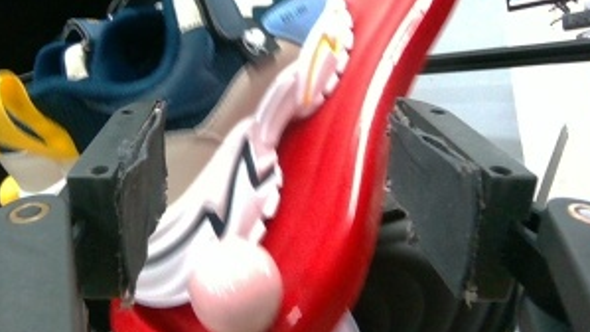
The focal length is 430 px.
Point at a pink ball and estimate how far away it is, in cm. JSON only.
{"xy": [235, 287], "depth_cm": 13.3}
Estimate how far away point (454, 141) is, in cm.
8.1
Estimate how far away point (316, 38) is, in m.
0.226
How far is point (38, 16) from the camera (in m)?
1.195
